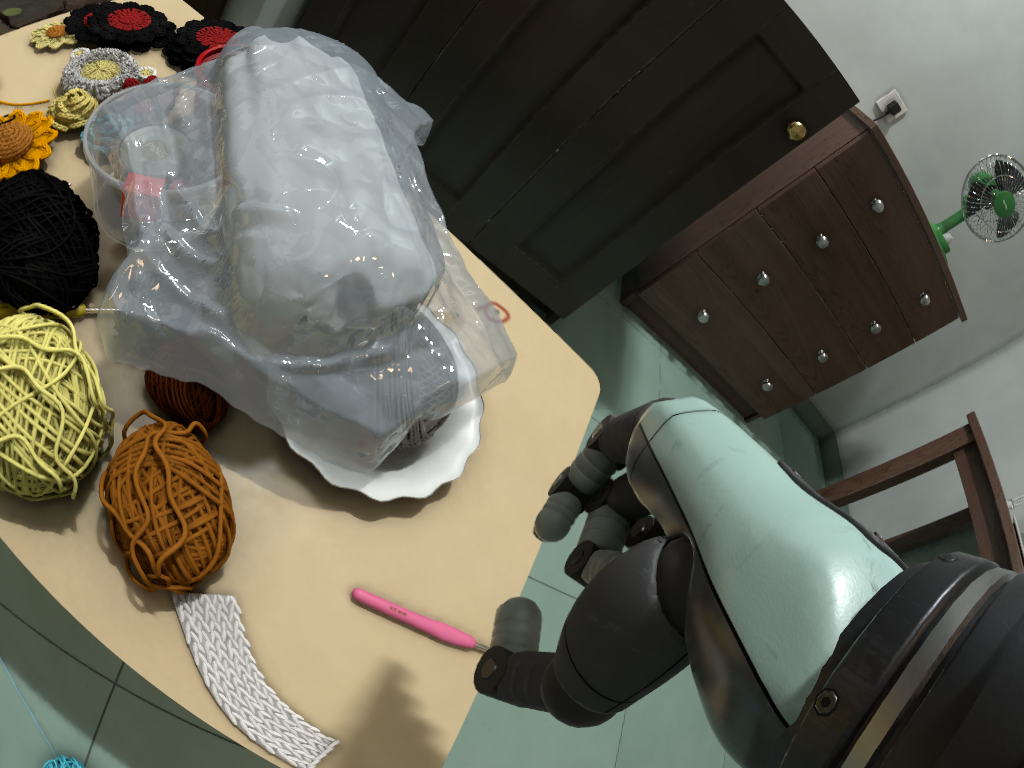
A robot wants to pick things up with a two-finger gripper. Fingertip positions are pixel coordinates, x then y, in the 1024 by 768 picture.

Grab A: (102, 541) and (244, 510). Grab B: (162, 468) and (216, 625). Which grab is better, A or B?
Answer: A

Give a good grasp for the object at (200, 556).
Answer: [[92, 521], [241, 485]]

